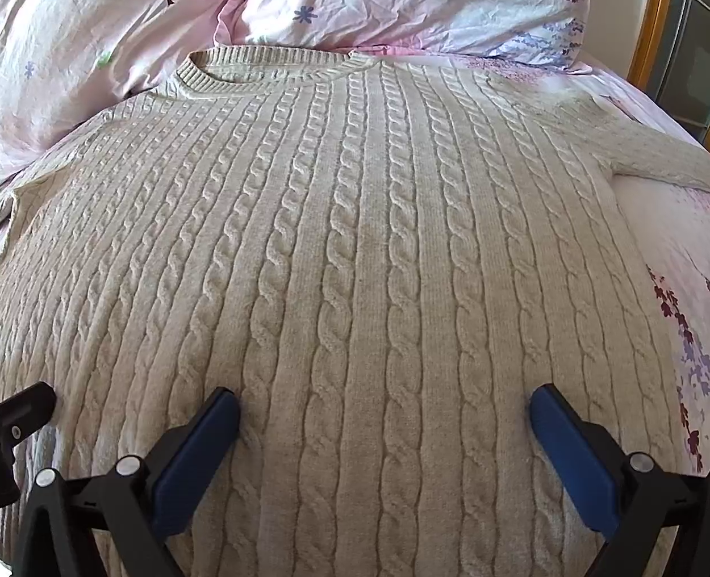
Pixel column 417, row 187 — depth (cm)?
about 16.5 cm
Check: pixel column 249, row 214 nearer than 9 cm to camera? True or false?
false
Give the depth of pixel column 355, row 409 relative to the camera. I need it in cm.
about 10.5 cm
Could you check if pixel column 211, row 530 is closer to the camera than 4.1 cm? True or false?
false
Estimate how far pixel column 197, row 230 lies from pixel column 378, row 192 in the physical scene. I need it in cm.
about 7.7 cm
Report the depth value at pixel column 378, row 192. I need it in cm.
about 16.3 cm
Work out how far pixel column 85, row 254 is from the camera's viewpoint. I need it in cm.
about 14.7 cm
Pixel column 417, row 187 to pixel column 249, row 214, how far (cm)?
about 7.2 cm
